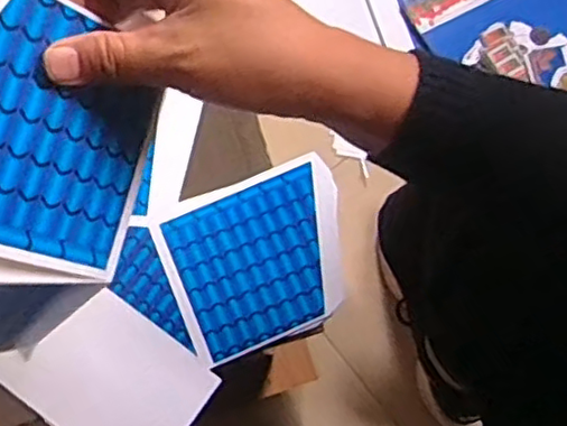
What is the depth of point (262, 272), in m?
0.516
